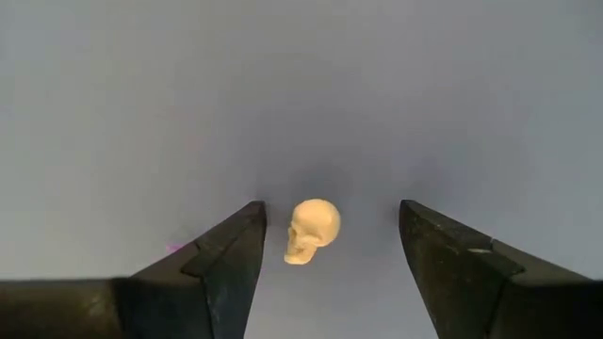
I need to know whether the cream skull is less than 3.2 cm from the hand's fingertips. yes
